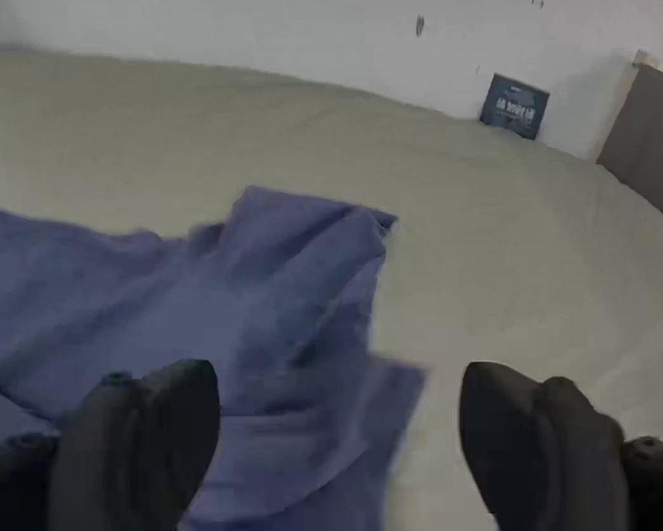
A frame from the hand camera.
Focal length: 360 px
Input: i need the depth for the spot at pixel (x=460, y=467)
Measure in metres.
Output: 0.232 metres.
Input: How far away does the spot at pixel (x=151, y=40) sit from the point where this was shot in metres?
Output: 0.742 metres.
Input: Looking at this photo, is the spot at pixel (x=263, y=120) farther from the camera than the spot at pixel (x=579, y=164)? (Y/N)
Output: N.
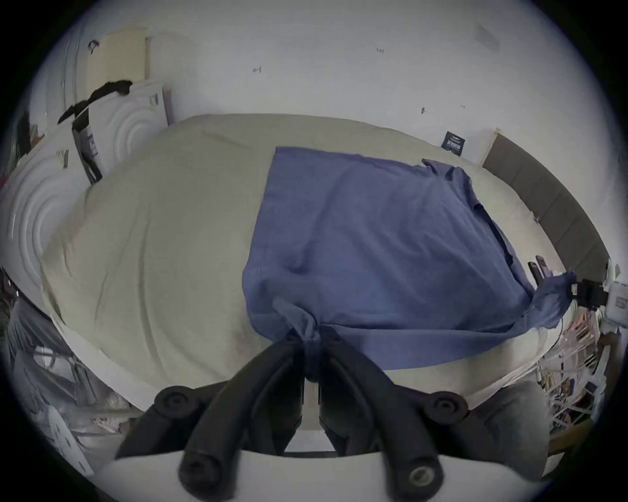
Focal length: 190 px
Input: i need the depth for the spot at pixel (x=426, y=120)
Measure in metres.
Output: 0.806 metres.
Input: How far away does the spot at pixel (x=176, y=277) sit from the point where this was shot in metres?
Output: 0.189 metres.
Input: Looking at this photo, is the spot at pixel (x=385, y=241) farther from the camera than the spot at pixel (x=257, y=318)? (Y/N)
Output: Y.
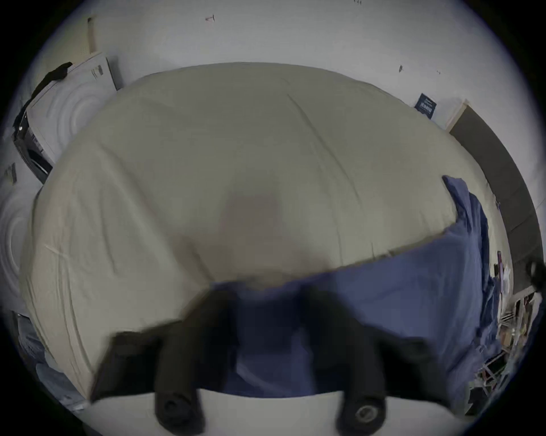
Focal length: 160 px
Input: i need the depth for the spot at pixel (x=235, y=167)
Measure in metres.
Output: 0.149 metres.
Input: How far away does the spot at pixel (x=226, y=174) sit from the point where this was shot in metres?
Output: 0.144 metres.
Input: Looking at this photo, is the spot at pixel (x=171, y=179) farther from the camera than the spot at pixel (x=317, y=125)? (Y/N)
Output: N.
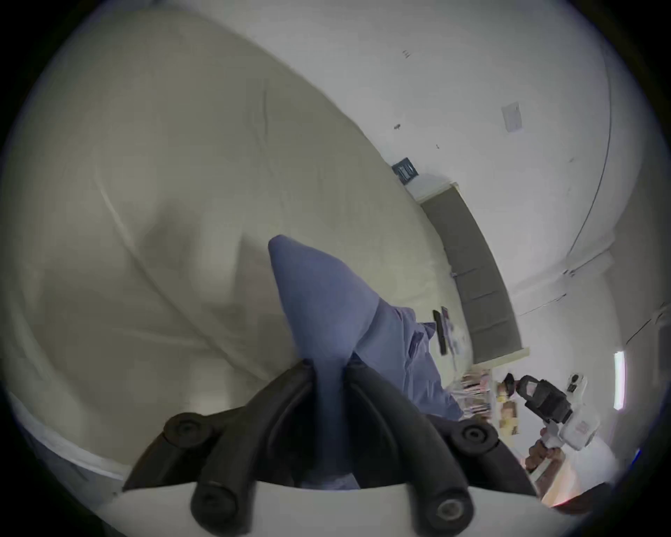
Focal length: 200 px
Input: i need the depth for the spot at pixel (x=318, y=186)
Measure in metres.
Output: 0.294 metres.
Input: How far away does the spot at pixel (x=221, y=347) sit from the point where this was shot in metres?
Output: 0.118 metres.
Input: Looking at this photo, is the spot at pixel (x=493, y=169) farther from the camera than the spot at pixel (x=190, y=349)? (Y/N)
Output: Y.
